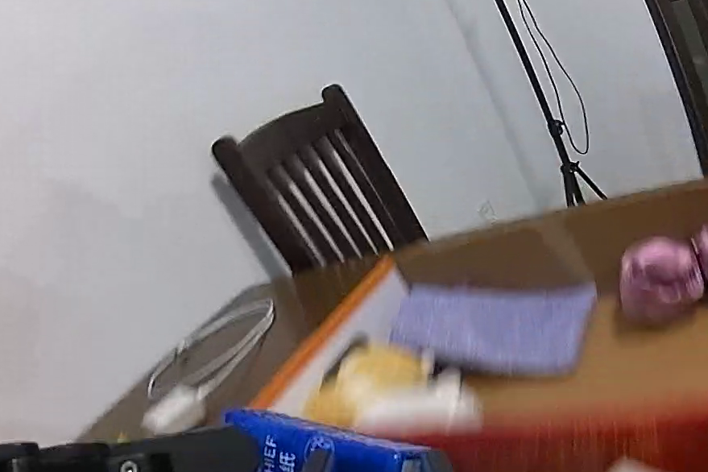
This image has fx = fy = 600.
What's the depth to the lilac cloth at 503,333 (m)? 0.403 m
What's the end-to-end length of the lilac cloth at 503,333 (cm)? 13.8 cm
